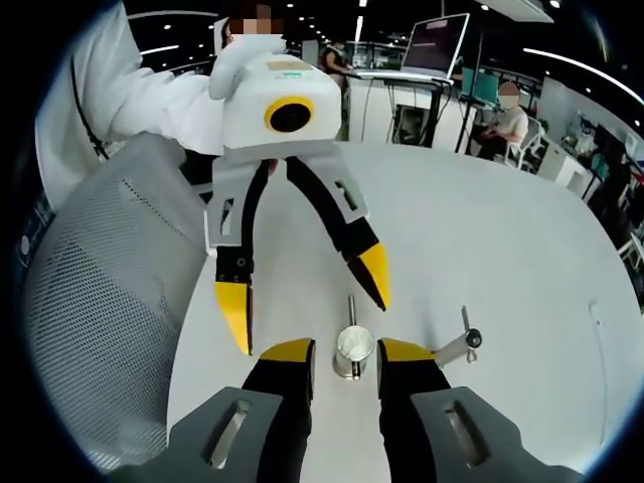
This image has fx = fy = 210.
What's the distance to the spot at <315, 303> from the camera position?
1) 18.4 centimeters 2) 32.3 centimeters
1
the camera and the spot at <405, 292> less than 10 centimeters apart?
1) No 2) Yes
1
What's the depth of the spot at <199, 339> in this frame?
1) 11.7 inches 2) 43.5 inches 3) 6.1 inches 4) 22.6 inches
3
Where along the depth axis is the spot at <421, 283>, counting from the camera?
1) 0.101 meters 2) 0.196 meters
2
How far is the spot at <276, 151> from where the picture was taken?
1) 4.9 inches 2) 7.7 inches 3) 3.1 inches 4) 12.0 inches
1
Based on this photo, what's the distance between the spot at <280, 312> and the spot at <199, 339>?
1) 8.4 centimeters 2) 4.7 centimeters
1
